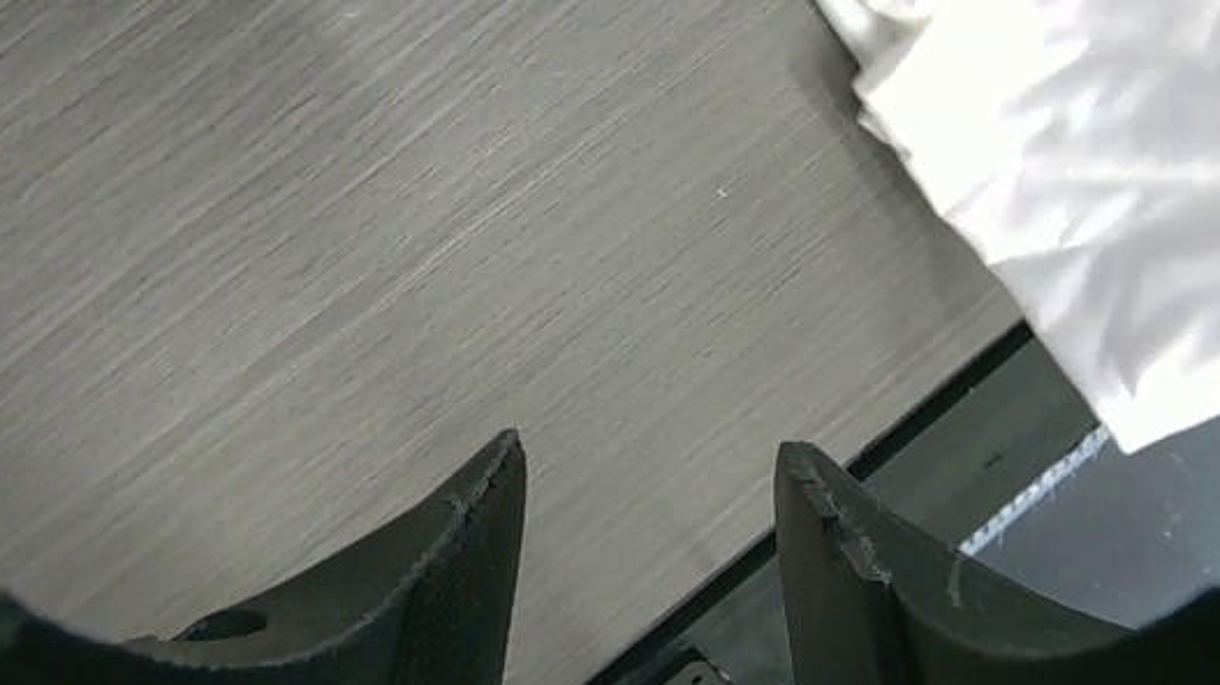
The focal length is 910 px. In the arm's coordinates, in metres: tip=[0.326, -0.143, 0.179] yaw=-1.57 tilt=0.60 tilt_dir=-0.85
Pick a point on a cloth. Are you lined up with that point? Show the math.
Cloth: pixel (1133, 45)
Spot straight below the gripper: (412, 163)
Error right in the image ≈ 0.241 m
Error up in the image ≈ 0.027 m
Image right, in the arm's axes = (cos(yaw), sin(yaw)) = (cos(-1.57), sin(-1.57)) = (0.001, -1.000)
Image up, in the arm's axes = (-sin(yaw), cos(yaw)) = (1.000, 0.001)
Move = error right × image right + error up × image up = 0.241 × (0.001, -1.000) + 0.027 × (1.000, 0.001) = (0.027, -0.241) m
Goal = tip + move = (0.326, -0.143) + (0.027, -0.241) = (0.353, -0.384) m
Distance to move = √(0.027² + (-0.241)²) = 0.243 m
Lined up (within 0.02 m)? 0.243 ≥ 0.02, so no
